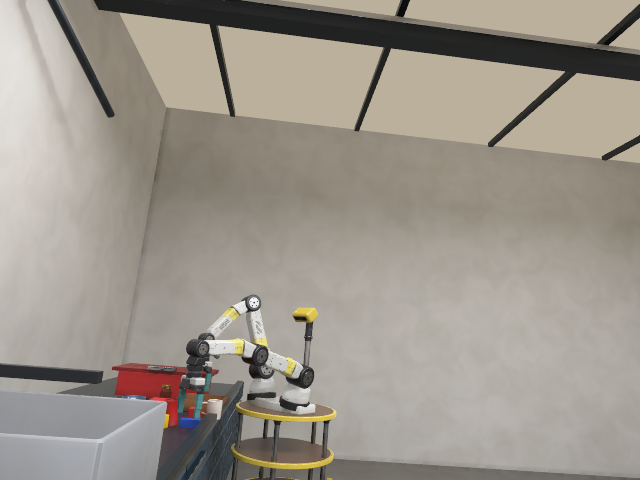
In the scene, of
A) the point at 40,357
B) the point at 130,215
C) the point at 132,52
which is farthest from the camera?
the point at 130,215

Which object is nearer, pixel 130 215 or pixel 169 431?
pixel 169 431

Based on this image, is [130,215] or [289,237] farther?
[289,237]

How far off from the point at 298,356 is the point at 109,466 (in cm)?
443.5

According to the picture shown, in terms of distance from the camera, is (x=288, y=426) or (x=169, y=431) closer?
(x=169, y=431)

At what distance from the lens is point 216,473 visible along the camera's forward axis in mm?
2788

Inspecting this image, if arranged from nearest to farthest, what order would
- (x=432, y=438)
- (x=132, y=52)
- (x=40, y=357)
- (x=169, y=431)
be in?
1. (x=169, y=431)
2. (x=40, y=357)
3. (x=132, y=52)
4. (x=432, y=438)

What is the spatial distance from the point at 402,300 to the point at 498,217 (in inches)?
66.89

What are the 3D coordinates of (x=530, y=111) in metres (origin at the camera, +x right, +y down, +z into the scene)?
(2.350, -1.434, 4.868)

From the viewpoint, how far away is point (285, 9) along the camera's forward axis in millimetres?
3496

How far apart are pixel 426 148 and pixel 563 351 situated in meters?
3.053

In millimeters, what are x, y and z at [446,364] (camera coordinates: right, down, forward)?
(1507, 1483, 5194)

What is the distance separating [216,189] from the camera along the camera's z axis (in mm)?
5389

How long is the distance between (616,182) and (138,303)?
20.860ft

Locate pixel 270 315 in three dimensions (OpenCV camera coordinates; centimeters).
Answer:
(-58.2, 88.8, 512.9)

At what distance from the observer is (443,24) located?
3572 millimetres

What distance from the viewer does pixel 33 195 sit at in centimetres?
290.3

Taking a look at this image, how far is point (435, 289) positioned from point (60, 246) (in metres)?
4.011

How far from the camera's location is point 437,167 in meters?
5.721

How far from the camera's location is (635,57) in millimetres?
3706

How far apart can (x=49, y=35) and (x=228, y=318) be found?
7.369 feet

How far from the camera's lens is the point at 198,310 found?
5.067m

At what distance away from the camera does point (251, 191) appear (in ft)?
17.797
